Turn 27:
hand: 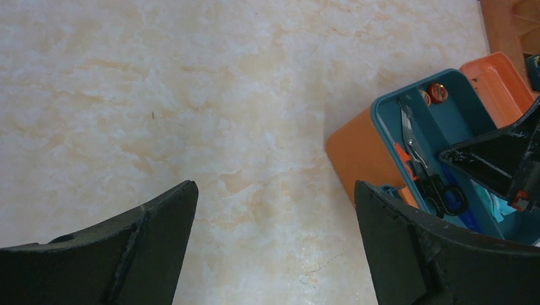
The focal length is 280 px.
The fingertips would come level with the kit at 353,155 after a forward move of 13.2 centimeters.
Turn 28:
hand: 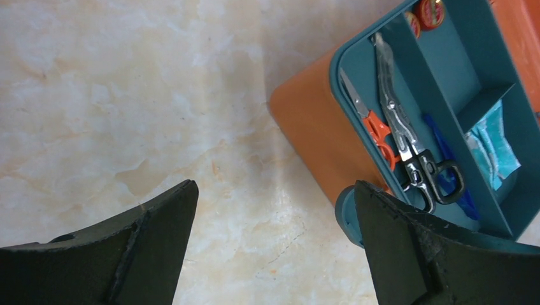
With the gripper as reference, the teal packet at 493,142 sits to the right.
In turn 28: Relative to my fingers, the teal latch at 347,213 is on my right.
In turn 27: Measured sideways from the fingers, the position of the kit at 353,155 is 9.6 centimeters to the right.
